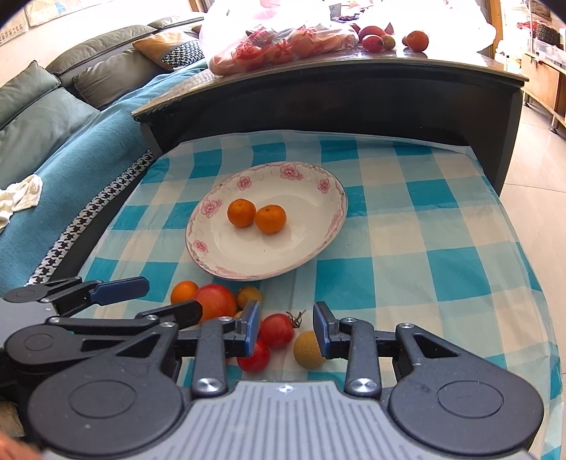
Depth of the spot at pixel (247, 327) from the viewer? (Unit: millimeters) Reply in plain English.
Looking through the camera, the spot at pixel (247, 327) is about 103 millimeters away.
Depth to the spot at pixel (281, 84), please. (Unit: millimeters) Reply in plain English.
The range from the camera to the spot at pixel (281, 84) is 318 millimeters.
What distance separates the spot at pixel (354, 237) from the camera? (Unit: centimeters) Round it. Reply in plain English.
The depth of the spot at pixel (354, 237) is 27 centimeters.
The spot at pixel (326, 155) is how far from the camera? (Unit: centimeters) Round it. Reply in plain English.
The spot at pixel (326, 155) sits 38 centimeters from the camera.
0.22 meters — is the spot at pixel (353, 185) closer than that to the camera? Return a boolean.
False
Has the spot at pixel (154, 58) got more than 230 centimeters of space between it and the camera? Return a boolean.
False
